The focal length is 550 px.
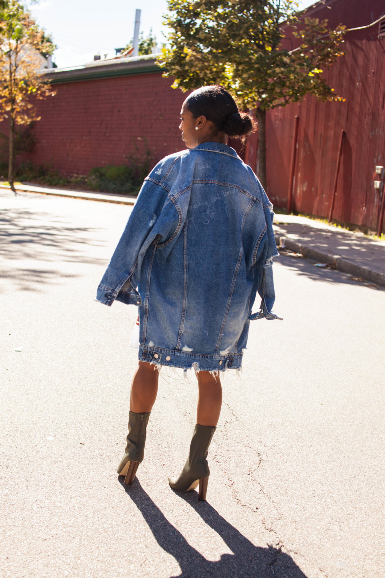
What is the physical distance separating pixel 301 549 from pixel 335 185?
37.8 feet

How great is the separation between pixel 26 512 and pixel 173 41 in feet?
40.7

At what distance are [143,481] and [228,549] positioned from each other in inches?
22.5

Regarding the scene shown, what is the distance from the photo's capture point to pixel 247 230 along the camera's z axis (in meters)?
2.32

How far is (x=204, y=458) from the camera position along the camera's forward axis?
7.77ft

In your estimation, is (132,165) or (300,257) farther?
(132,165)

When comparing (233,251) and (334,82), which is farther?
(334,82)

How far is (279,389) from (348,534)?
150cm

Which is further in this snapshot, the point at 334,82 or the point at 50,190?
the point at 50,190

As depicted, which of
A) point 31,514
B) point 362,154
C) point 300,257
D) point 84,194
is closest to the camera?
point 31,514

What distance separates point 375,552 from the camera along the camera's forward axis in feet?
6.91

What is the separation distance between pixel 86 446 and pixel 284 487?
99 centimetres

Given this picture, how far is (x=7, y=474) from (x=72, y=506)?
392 mm

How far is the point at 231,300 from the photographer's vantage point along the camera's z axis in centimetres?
228

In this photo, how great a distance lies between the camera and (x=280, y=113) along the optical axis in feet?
51.4

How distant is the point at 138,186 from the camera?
20.8 meters

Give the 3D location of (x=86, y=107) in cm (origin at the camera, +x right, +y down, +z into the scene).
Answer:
(-458, -781, 2359)

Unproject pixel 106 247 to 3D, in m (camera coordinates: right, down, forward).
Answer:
(-1.31, -0.63, 8.30)

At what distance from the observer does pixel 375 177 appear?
1138 cm

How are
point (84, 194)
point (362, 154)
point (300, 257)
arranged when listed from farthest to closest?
point (84, 194)
point (362, 154)
point (300, 257)

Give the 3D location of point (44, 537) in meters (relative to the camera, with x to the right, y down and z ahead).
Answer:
(-0.55, 0.93, 2.05)

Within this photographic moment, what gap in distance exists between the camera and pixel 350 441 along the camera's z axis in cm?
303

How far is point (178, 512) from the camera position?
2281 mm
